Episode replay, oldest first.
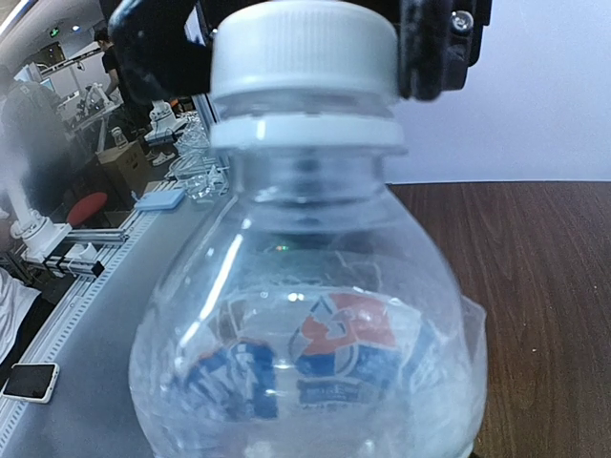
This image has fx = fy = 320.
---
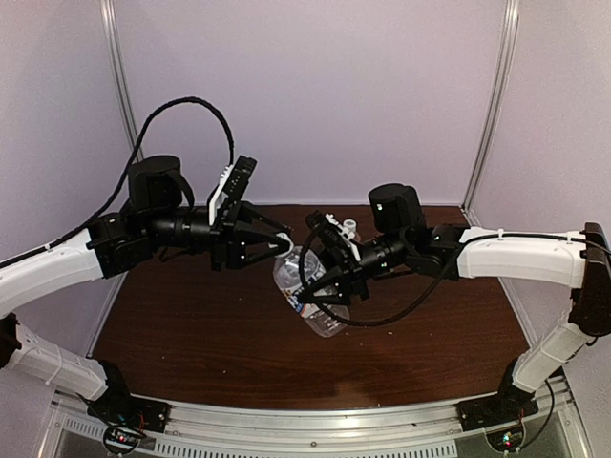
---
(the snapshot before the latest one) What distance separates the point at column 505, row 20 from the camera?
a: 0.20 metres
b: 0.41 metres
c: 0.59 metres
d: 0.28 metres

b

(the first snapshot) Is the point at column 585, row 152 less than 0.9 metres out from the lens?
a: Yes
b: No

a

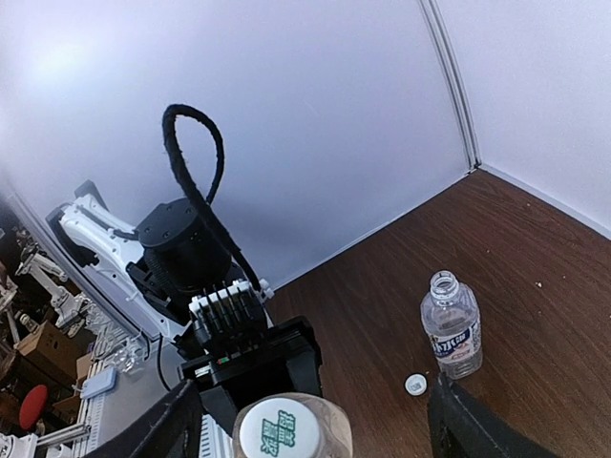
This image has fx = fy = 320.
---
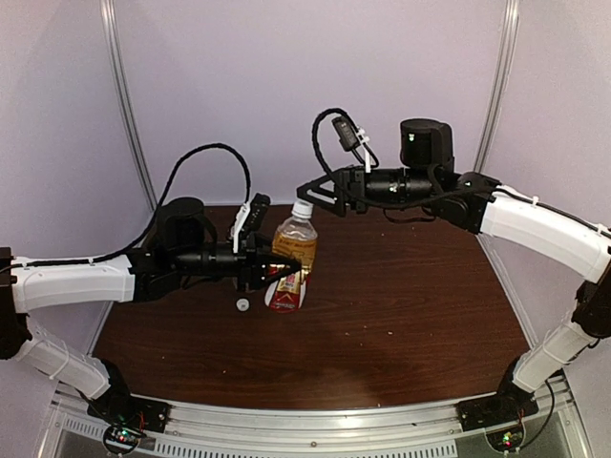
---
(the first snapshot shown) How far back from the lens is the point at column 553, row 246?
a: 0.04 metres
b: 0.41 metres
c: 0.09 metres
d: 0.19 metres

b

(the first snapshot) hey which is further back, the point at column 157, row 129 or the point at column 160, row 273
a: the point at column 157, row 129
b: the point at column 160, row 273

a

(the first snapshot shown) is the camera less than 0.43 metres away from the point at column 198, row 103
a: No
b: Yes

a

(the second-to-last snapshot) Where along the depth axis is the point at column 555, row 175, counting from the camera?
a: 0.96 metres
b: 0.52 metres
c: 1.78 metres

b

